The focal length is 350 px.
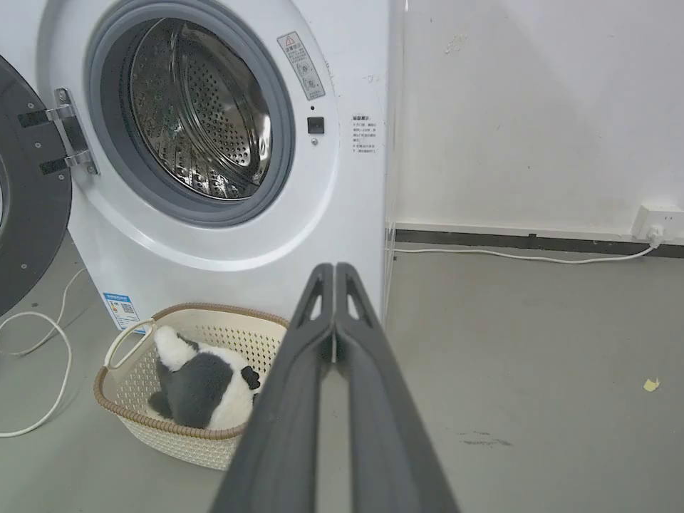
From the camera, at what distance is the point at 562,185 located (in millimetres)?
936

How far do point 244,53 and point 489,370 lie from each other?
27.07 inches

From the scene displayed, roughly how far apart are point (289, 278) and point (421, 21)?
2.194ft

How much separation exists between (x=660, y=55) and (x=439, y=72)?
1.532 ft

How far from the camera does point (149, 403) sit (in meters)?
0.616

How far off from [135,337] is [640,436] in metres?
1.006

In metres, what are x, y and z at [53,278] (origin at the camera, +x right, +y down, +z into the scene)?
(-0.896, 0.067, 1.026)

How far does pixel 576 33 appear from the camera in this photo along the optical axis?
2.485 ft

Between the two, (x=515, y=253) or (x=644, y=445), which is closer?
(x=644, y=445)

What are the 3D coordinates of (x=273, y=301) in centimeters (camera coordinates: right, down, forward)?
(-12.3, 7.9, 62.5)

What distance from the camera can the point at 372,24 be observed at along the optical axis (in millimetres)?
374

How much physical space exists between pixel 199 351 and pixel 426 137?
2.462 feet

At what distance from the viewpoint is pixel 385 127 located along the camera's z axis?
430 millimetres

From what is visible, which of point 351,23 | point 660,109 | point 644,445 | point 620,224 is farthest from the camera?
point 620,224

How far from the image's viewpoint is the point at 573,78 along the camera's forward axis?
805 mm

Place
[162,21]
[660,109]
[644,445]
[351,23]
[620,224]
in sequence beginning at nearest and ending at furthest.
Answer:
[351,23] → [162,21] → [644,445] → [660,109] → [620,224]

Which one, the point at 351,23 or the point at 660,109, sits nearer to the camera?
the point at 351,23

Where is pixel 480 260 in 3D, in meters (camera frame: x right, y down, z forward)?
(0.393, 0.010, 1.019)

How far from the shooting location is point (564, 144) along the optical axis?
2.896 ft

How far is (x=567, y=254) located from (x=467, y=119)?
1.583ft

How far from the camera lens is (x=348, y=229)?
515 millimetres

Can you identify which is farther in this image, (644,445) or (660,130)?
(660,130)

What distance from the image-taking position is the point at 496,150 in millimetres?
919
